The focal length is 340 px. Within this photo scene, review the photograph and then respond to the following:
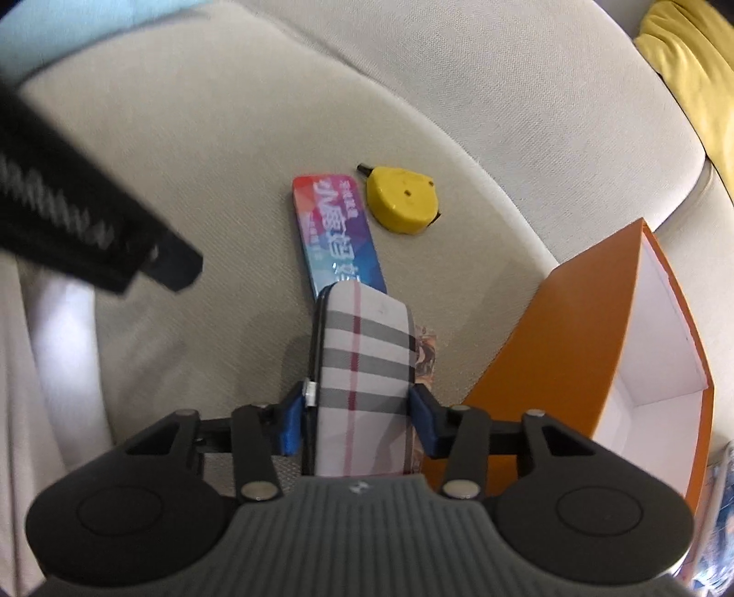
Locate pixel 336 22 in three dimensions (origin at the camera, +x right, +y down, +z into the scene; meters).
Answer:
(-0.029, -0.343, 0.312)

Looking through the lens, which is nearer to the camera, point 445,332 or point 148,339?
point 148,339

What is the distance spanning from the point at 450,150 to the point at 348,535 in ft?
1.248

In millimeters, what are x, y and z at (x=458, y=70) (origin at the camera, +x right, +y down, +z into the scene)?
(108, -259, 304)

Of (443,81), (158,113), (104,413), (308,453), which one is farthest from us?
(443,81)

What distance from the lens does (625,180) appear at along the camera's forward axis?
0.290 metres

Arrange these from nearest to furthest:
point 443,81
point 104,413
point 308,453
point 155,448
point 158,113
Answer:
point 155,448 < point 308,453 < point 104,413 < point 158,113 < point 443,81

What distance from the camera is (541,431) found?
2.95 inches

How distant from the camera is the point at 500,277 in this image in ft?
0.964

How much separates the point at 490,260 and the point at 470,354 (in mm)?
99

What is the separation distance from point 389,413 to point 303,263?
0.118 m

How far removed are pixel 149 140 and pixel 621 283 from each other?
341 mm

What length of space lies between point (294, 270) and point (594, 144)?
34.8 centimetres

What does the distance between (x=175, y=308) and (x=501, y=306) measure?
0.248 m

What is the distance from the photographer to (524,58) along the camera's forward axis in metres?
0.269

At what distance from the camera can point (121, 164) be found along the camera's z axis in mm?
189

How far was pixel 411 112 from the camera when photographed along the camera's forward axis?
0.345 meters

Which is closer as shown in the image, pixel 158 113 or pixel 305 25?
pixel 158 113

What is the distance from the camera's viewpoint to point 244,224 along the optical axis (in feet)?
0.690

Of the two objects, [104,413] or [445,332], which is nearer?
[104,413]

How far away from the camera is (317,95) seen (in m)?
0.293

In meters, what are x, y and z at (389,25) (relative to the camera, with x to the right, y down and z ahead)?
(0.034, -0.321, 0.298)

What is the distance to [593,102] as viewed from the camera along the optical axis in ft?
0.868
